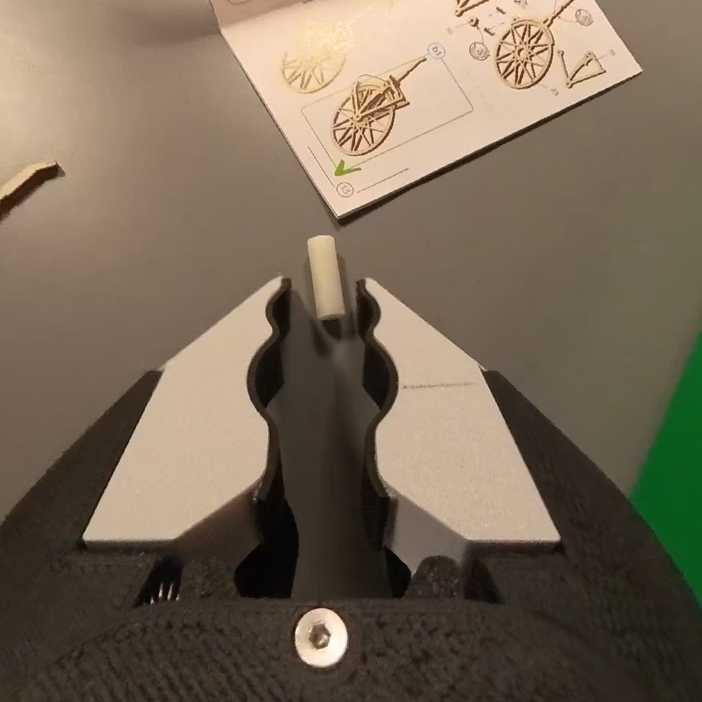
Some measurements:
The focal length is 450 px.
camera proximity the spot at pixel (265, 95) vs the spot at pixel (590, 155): spot at pixel (265, 95)
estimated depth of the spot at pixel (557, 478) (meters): 0.076
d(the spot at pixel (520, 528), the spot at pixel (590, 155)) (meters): 0.180
